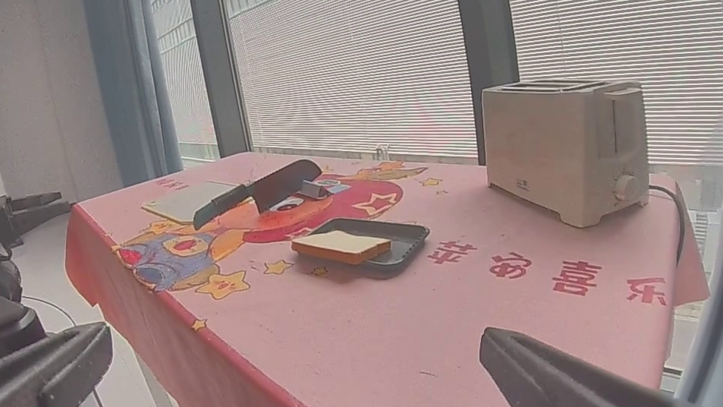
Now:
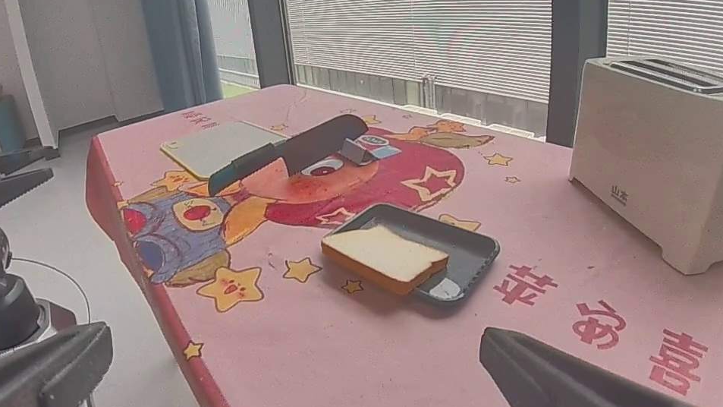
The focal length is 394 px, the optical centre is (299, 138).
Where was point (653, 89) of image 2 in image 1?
[531, 98]
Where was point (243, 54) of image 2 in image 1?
[202, 137]
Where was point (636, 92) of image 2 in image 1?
[521, 105]
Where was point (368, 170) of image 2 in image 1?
[324, 201]
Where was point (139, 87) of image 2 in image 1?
[99, 172]
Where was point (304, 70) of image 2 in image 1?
[262, 149]
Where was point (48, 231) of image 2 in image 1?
hidden
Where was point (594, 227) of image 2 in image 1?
[506, 211]
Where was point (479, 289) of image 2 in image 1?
[416, 258]
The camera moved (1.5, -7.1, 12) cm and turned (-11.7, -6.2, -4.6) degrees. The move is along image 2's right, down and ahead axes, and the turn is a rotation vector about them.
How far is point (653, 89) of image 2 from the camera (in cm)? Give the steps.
Match in image 1: (531, 98)
Lens distortion: too large to triangulate
Estimated depth ≈ 29.8 cm
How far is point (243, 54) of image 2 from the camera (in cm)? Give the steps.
Match in image 1: (202, 137)
Lens distortion: small
Without the rotation = (202, 137) rotated by (11.7, 6.2, 4.6) degrees = (248, 50)
Disparity in x = 248 − 243 = 5 px, too small to triangulate
Estimated depth ≈ 240.0 cm
